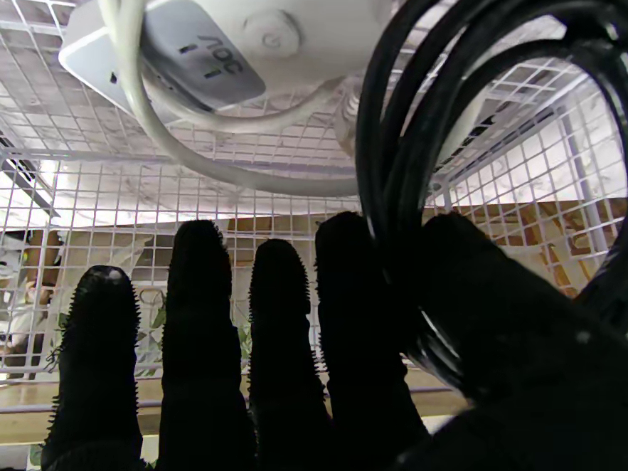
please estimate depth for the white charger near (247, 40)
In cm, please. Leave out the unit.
11.8
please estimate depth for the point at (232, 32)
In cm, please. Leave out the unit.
11.5
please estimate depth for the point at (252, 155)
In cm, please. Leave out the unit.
31.7
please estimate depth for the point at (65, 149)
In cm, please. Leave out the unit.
28.9
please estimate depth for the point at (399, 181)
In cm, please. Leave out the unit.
9.3
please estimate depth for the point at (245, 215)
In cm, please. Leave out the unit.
45.3
